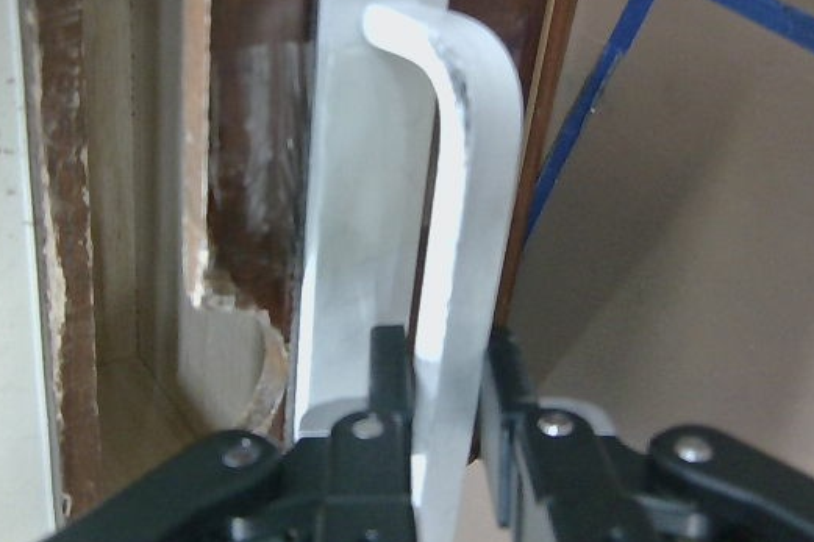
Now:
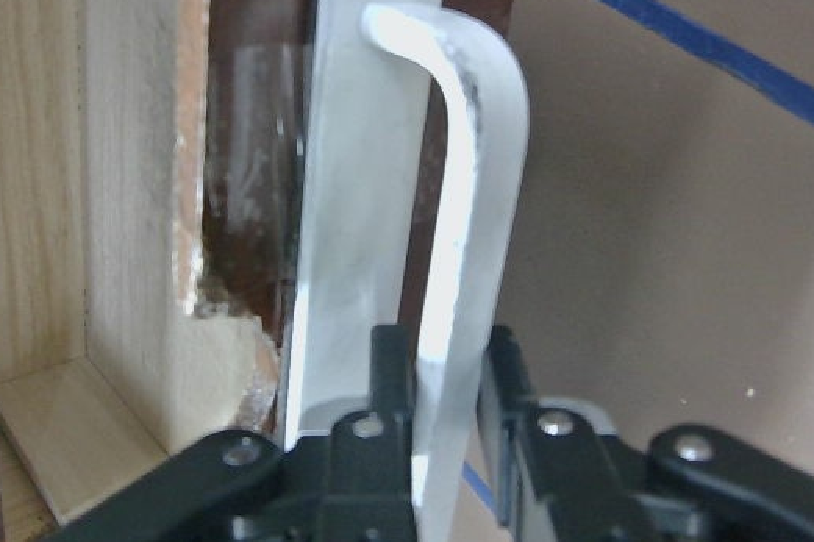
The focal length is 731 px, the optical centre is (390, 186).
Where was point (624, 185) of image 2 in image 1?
[789, 235]
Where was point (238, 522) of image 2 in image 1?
on the gripper
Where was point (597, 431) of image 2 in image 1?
on the gripper
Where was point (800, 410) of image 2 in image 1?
out of view
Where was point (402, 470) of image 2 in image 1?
on the gripper
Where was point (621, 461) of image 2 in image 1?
on the gripper
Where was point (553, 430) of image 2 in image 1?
on the gripper
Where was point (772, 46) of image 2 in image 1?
out of view
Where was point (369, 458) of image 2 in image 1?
on the gripper
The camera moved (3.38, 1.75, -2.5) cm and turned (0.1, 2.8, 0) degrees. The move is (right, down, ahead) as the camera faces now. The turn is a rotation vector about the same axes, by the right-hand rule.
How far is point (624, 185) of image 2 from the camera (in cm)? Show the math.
Same point in image 1: (789, 235)
Lens distortion: small
Without the rotation = (789, 235) rotated by (-0.1, -2.8, 0) degrees = (744, 235)
Parallax in x = 744 - 624 = 120 px
Pixels from centre = 744 - 390 = 354 px
Depth = (focal length * move right - pixels from centre * move ahead) / parallax = (731 * 3.38 - 354 * (-2.5)) / 120 = (2470.78 - (-885)) / 120 = 3355.78 / 120 = 28.0 cm
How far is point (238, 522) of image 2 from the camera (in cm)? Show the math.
Same point in image 1: it moves with the camera, so can't triangulate
Depth by eye: about 10.1 cm
